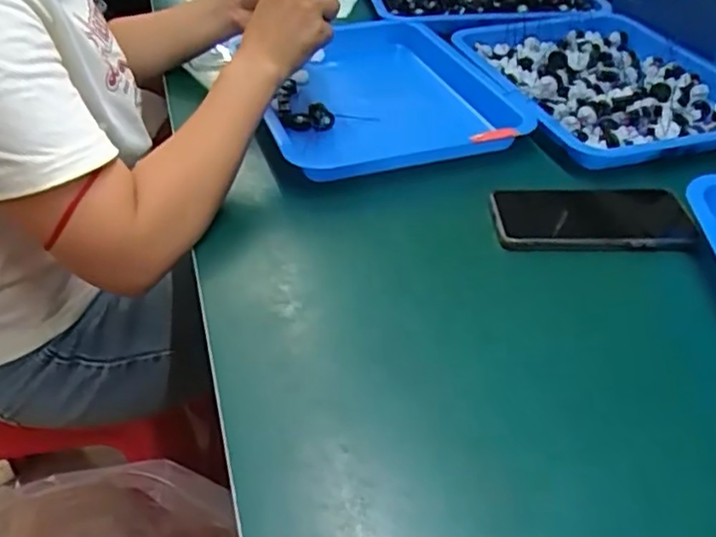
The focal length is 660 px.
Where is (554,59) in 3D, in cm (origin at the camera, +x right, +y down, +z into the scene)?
(23.1, -24.6, 77.8)

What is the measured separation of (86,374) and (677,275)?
54.0 cm

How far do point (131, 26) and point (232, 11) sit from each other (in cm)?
18.3

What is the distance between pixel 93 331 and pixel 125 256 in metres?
0.183

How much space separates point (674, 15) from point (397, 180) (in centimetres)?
44.6

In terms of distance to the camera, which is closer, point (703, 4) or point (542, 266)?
point (542, 266)

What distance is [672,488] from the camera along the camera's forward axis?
39.2 centimetres

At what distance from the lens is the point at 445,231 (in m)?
0.568

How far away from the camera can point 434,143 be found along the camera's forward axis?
640mm

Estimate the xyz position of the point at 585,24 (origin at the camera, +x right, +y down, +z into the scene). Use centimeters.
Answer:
(29.8, -32.1, 86.8)

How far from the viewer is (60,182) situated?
1.445 feet

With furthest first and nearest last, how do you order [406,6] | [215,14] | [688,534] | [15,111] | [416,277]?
[406,6], [215,14], [416,277], [15,111], [688,534]

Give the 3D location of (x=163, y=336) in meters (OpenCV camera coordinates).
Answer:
(-0.195, 0.068, 0.657)

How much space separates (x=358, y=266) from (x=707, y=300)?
261mm

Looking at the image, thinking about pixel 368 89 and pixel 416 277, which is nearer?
pixel 416 277

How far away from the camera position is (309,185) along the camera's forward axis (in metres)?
0.622

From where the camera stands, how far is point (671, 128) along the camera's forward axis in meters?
0.640

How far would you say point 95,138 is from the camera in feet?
1.541

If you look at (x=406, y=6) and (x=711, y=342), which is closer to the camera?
(x=711, y=342)

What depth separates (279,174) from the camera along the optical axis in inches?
24.73

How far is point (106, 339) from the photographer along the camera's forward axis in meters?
0.641

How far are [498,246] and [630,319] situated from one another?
4.76 inches

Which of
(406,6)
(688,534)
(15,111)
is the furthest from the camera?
(406,6)
